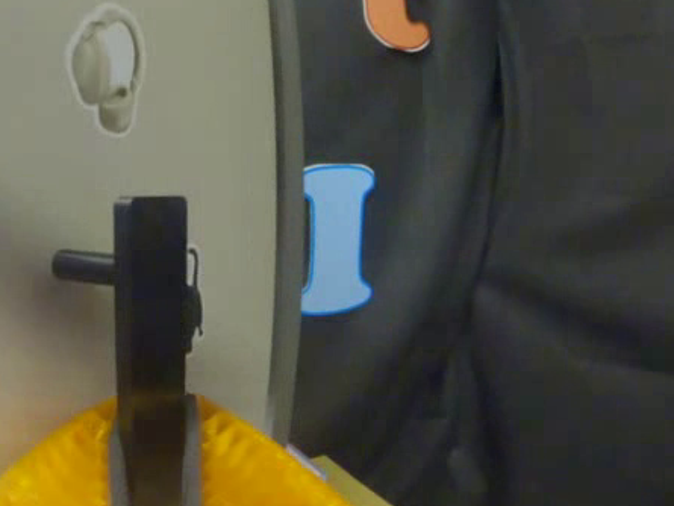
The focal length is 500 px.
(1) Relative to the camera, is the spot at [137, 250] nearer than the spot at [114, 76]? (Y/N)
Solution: Y
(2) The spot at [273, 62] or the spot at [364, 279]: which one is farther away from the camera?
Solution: the spot at [364, 279]
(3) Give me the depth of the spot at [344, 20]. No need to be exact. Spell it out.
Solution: seventy-two centimetres
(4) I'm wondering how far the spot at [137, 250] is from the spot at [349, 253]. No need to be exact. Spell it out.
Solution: sixty-five centimetres
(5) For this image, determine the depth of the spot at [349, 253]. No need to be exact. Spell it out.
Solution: seventy-five centimetres
